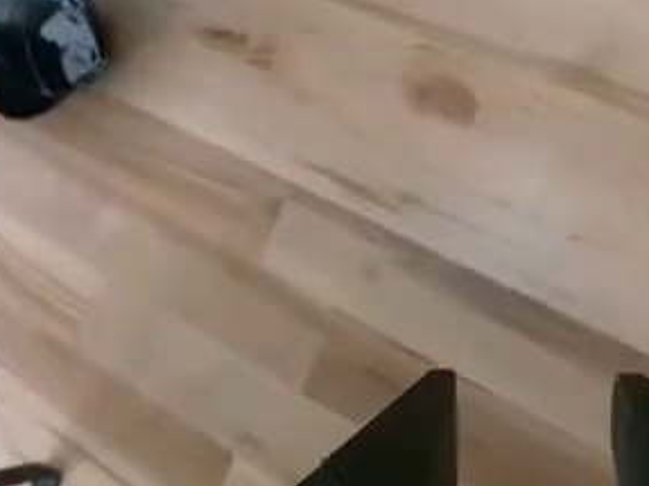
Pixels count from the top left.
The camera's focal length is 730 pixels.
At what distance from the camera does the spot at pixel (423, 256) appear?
33.1 cm

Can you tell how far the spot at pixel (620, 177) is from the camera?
29.0 cm

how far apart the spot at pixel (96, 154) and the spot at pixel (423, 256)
20.5 cm

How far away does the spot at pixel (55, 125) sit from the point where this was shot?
45.7 cm

